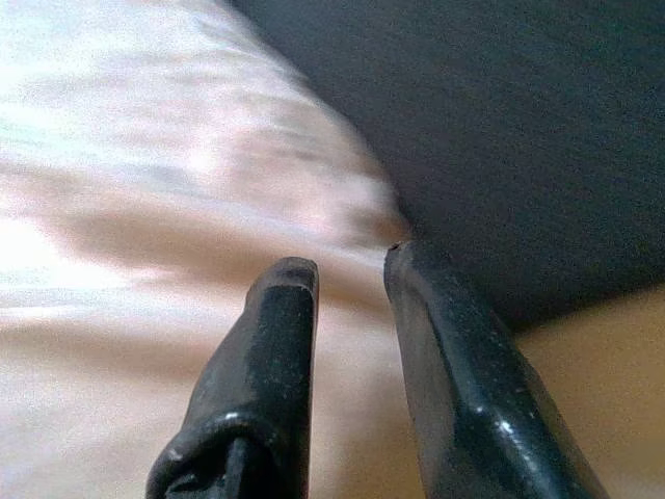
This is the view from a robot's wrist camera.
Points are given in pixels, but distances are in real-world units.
I want to know how far point 5,272 is from point 462,320. Tell me briefly.
Answer: Roughly 13.1 centimeters in a straight line.
Given point 19,255 and point 426,297, return the one closer to the camera. Answer in a sentence.
Answer: Point 426,297 is nearer.
need distance point 426,297 to point 19,255
Tell me briefly.
Answer: Somewhere around 12.5 centimeters.
